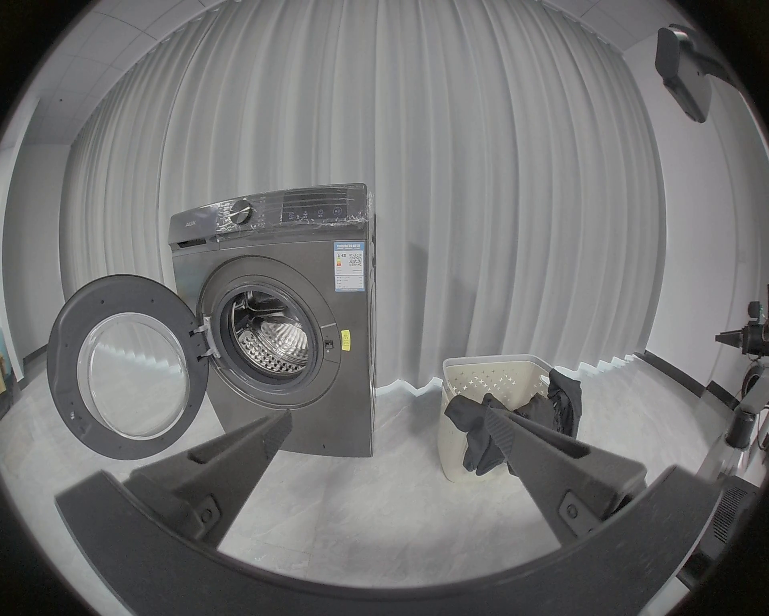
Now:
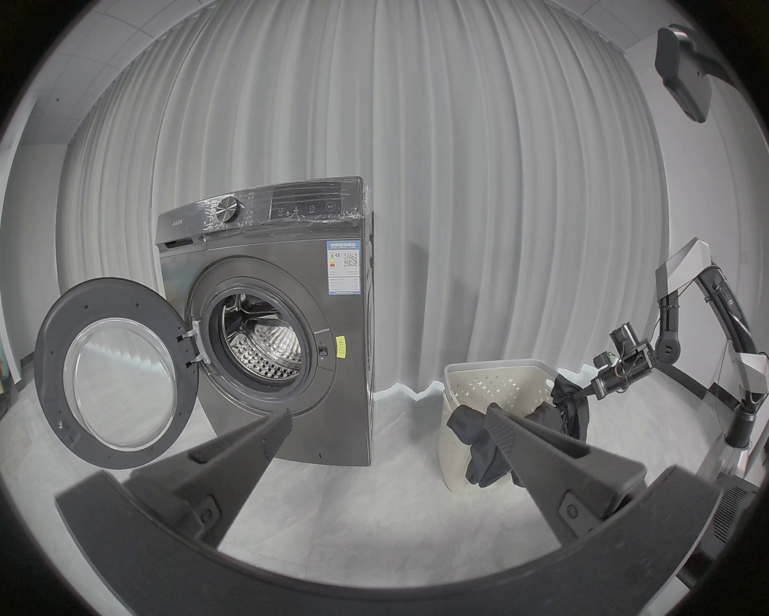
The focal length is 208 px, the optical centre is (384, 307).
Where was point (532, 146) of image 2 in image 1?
[528, 150]
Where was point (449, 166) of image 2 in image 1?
[448, 170]
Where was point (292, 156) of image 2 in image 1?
[297, 160]
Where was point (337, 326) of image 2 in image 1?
[342, 321]
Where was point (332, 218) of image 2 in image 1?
[339, 221]
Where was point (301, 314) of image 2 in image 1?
[309, 309]
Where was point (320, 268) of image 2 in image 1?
[327, 267]
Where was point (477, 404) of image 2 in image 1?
[473, 395]
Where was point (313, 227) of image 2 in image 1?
[321, 230]
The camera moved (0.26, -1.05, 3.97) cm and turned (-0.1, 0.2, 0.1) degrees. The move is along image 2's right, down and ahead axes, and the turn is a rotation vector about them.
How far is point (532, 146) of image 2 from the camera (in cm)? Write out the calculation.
In image 1: (528, 150)
Lens distortion: too large to triangulate
Estimated depth: about 65.2 cm
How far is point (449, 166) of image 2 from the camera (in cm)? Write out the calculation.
In image 1: (448, 170)
Lens distortion: too large to triangulate
Estimated depth: about 73.8 cm
